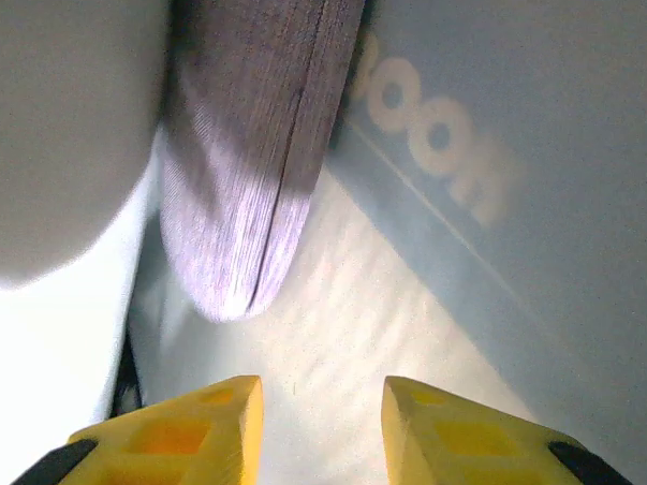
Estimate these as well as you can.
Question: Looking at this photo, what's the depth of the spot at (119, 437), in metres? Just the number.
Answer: 0.064

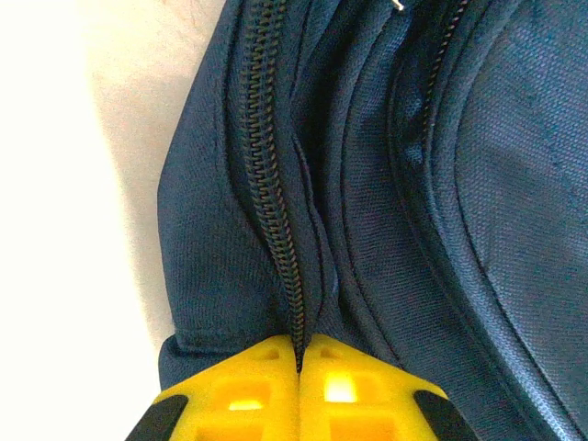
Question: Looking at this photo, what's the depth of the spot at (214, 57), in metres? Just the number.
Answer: 0.082

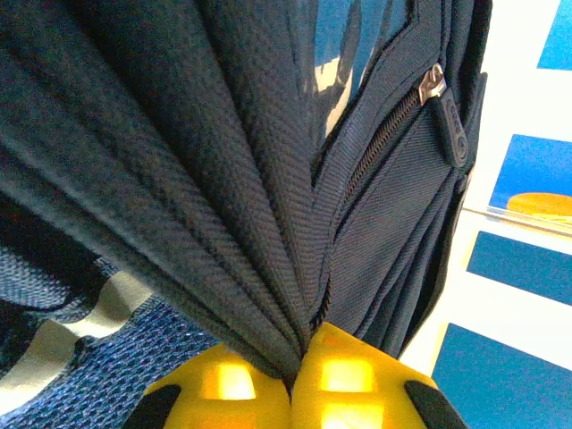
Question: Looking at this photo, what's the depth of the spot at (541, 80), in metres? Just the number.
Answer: 0.413

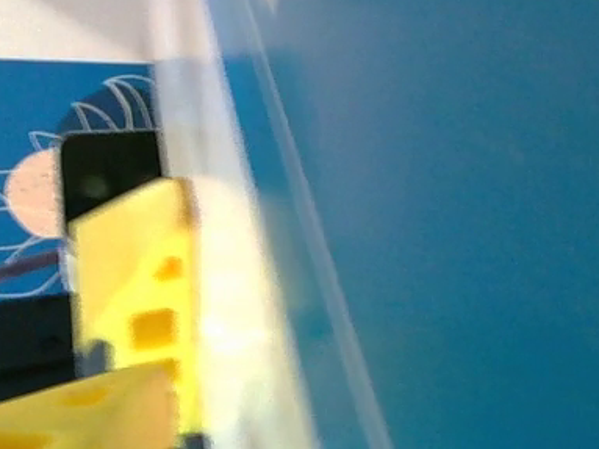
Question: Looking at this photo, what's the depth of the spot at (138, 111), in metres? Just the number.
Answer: 0.727

